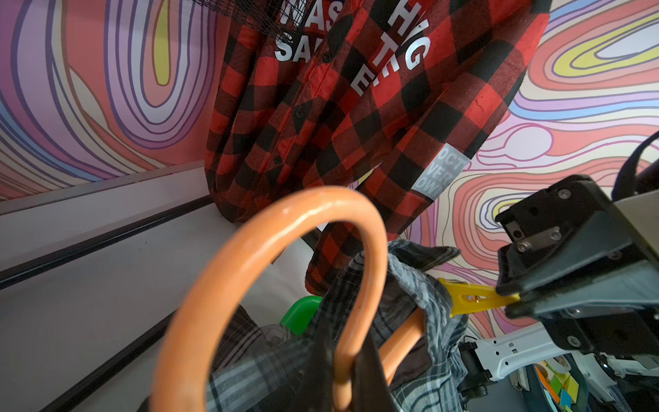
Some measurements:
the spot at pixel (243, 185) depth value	16.3 inches
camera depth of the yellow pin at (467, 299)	6.0 inches
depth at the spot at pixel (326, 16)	13.2 inches
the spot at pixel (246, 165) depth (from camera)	16.0 inches
